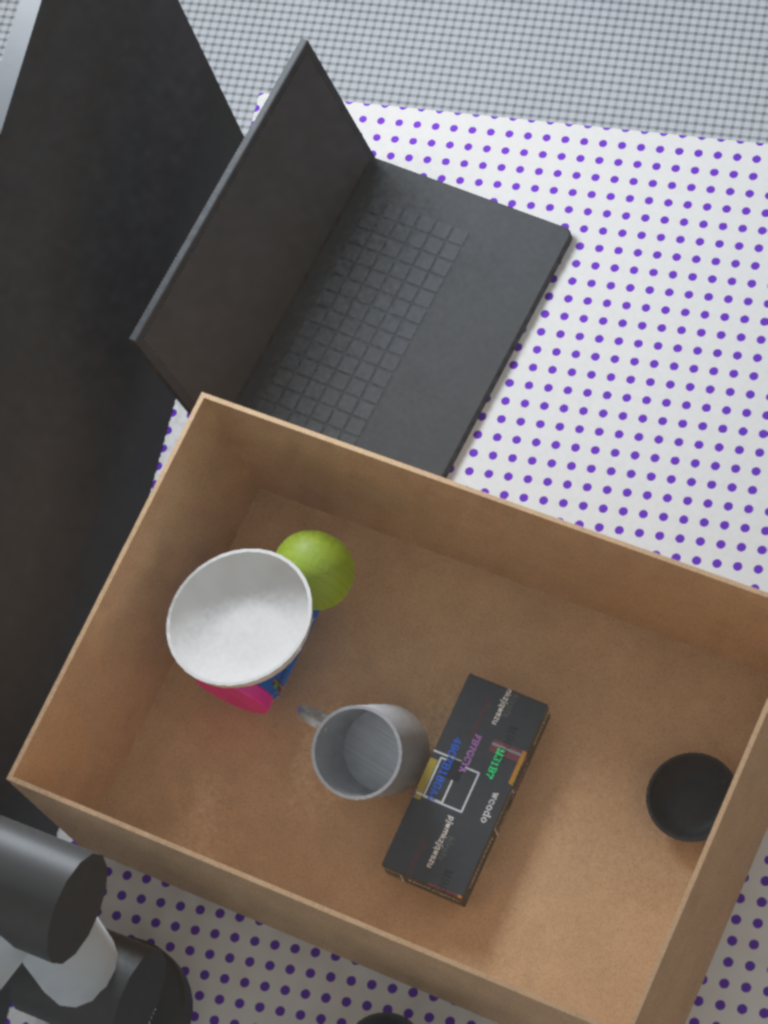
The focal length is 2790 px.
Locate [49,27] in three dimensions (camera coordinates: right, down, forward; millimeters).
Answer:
(-303, -439, 2526)

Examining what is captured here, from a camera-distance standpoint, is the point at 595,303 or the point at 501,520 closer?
the point at 501,520

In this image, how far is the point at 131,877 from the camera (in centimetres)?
264.2

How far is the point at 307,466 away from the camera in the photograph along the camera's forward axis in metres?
2.629

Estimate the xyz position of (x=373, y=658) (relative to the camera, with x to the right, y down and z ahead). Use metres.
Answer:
(-0.010, 0.141, 2.675)

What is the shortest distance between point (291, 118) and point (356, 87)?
108.8cm

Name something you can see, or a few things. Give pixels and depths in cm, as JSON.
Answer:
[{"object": "box", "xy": [466, 790], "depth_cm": 256.4}]

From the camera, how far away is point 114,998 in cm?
241.6

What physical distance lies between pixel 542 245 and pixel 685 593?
0.480m

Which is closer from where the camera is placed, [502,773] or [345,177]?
[502,773]

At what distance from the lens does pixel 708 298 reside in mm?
2754

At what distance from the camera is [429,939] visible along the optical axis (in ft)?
8.393

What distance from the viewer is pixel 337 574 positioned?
8.439 feet

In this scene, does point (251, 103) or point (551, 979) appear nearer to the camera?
point (551, 979)

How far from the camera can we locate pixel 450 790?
2.566m

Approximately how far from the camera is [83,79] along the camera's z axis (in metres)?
2.618

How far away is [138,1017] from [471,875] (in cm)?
32.6

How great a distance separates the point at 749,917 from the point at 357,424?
628mm
